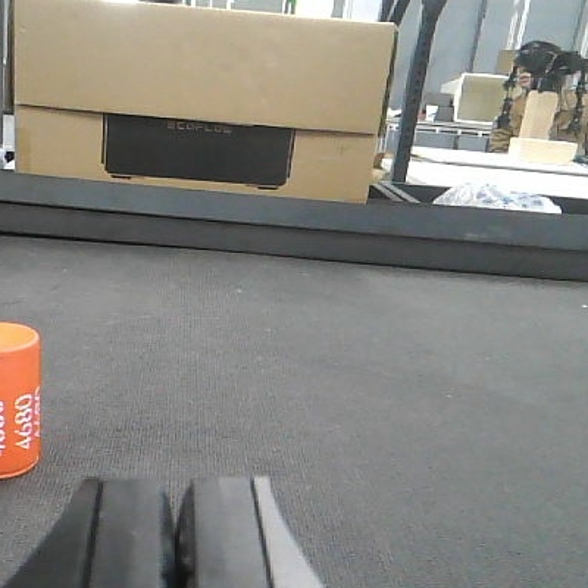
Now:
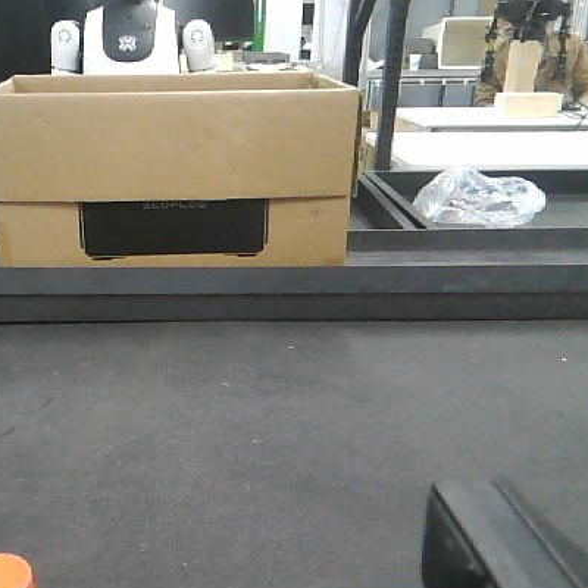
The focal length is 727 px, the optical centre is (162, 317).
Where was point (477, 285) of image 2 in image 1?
[497, 236]
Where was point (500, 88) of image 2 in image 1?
[515, 136]
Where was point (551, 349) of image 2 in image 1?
[571, 298]
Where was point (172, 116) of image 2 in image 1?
[206, 33]
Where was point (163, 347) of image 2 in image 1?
[176, 263]
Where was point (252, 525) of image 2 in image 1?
[262, 384]
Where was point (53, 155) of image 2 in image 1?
[84, 60]
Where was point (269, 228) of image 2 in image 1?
[293, 161]
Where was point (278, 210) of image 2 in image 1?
[304, 143]
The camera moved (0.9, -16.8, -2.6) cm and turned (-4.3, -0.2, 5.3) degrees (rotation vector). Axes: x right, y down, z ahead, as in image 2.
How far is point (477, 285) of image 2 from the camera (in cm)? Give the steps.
In image 1: (497, 236)
Lens distortion: small
Corrected for the turn = (497, 236) rotated by (4.3, 0.2, -5.3) degrees = (493, 149)
Parallax in y = 149 − 285 = -136 px
Pixels from centre = 149 − 317 = -168 px
Depth = (focal length × move down − pixels from centre × move ahead) / parallax = (727 × (-16.8) − (-168) × (-2.6)) / (-136) = (-12213.6 − 436.8) / (-136) = -12650.4 / (-136) = 93.0 cm
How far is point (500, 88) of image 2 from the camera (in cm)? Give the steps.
In image 1: (515, 136)
Lens distortion: small
Corrected for the turn = (515, 136) rotated by (4.3, 0.2, -5.3) degrees = (505, 43)
Parallax in y = 43 − 88 = -45 px
Pixels from centre = 43 − 317 = -274 px
Depth = (focal length × move down − pixels from centre × move ahead) / parallax = (727 × (-16.8) − (-274) × (-2.6)) / (-45) = (-12213.6 − 712.4) / (-45) = -12926 / (-45) = 287.2 cm
